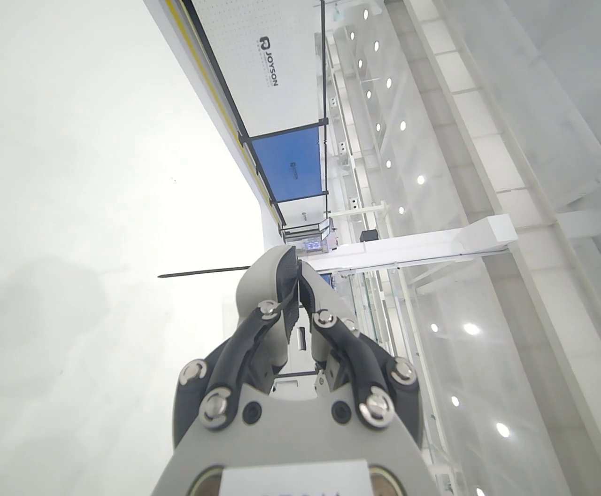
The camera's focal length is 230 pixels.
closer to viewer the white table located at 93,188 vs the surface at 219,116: The white table located at 93,188.
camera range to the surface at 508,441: 8.5 feet.
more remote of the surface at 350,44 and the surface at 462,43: The surface at 350,44.
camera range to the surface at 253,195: 2.1 feet.
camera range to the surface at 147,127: 0.8 feet.
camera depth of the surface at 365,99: 18.6 feet.
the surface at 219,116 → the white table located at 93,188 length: 7.2 feet.
